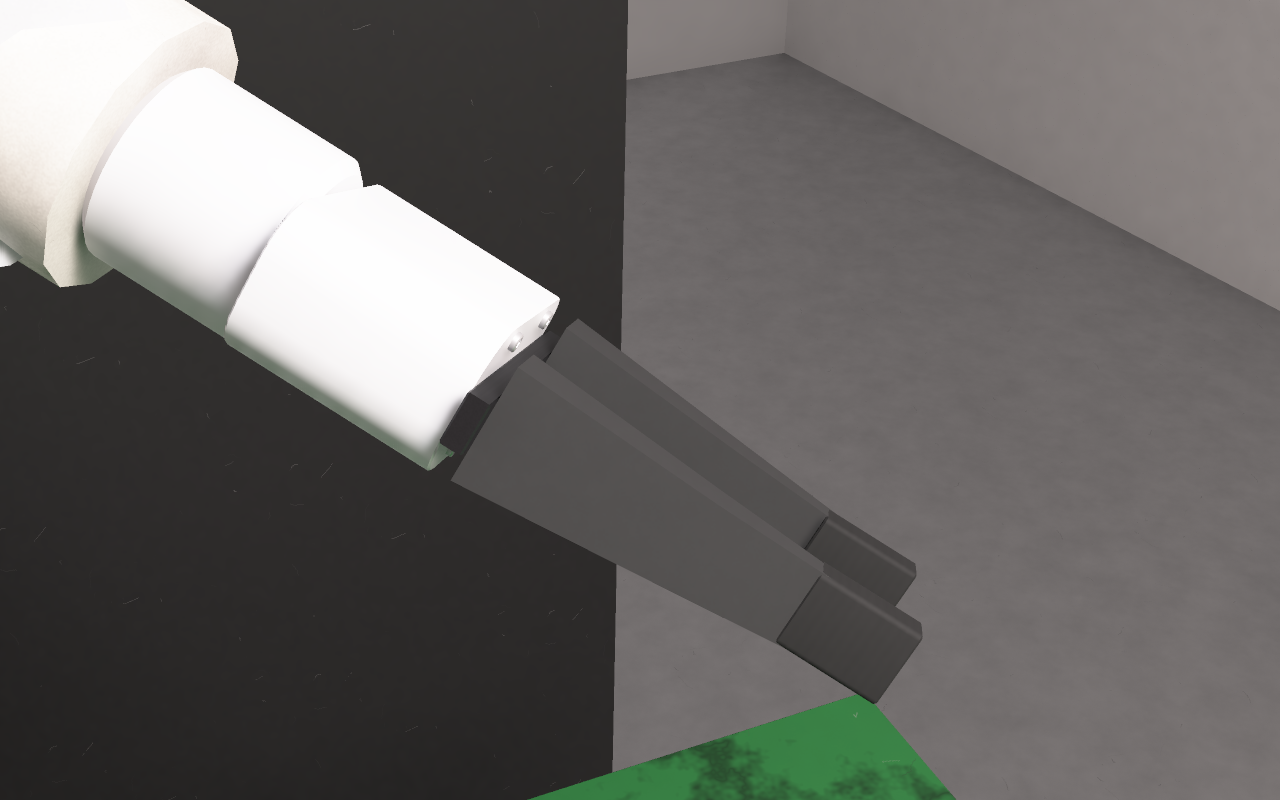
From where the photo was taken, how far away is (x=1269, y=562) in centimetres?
211.9

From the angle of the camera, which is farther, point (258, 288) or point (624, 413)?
point (624, 413)

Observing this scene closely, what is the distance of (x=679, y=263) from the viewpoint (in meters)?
2.873

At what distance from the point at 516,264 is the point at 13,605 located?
378 millimetres

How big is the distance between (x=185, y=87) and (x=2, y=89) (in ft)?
0.131

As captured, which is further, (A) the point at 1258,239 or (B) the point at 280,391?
(A) the point at 1258,239

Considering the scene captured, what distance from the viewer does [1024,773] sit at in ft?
5.781

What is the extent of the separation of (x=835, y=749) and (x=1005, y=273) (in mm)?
2222

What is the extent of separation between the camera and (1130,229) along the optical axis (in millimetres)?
3036

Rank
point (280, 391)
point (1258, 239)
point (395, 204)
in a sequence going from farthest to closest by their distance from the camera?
point (1258, 239) > point (280, 391) > point (395, 204)

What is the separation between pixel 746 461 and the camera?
15.37 inches

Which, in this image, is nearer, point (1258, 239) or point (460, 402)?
point (460, 402)

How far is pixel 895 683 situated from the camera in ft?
6.195

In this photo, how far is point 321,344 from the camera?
1.115 feet

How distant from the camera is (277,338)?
34.2 cm

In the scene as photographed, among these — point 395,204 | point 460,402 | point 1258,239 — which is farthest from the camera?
point 1258,239

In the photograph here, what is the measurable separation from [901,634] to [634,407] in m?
0.092

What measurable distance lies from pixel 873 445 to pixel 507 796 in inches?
49.04

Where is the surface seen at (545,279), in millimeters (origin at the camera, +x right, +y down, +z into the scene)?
(-62, -79, 998)

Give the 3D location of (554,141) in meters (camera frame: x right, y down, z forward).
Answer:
(-0.053, -0.161, 0.952)

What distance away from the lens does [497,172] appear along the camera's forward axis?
0.945 metres

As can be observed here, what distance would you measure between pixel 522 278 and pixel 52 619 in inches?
27.10

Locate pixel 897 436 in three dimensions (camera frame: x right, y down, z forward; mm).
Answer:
(400, 57, 2374)
